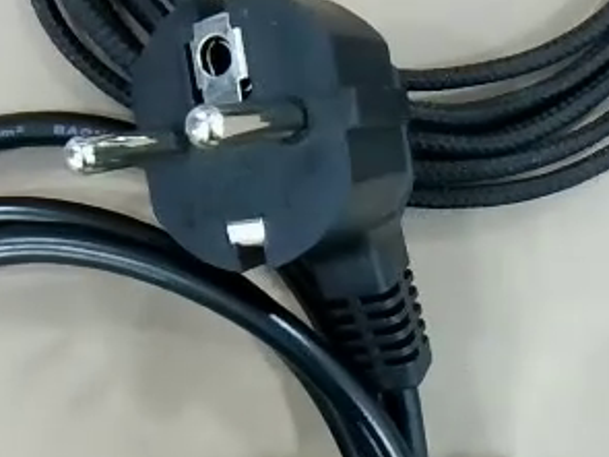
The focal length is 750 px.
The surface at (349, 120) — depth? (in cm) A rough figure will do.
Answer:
9 centimetres
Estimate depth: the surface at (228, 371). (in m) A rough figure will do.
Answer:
0.14 metres
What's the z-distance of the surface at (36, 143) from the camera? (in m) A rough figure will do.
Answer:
0.13 metres
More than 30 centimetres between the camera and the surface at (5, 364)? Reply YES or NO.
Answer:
NO
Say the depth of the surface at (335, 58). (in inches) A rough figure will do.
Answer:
4 inches
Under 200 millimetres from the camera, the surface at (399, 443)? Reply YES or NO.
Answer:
YES
